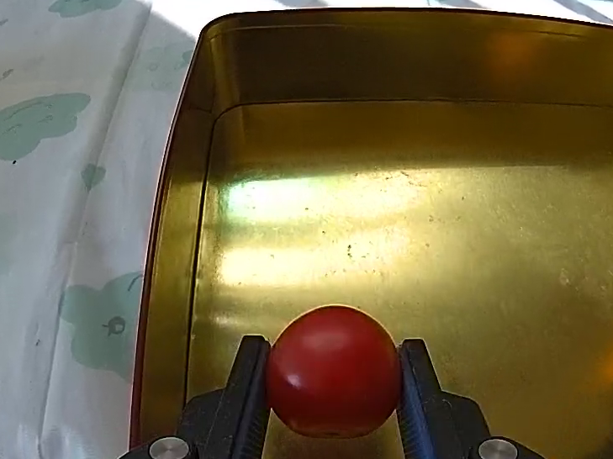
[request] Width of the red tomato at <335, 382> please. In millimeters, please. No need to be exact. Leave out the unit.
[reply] 28
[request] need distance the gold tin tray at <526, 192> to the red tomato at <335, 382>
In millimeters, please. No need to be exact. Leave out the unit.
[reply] 134
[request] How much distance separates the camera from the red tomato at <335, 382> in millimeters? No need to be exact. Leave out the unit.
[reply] 100
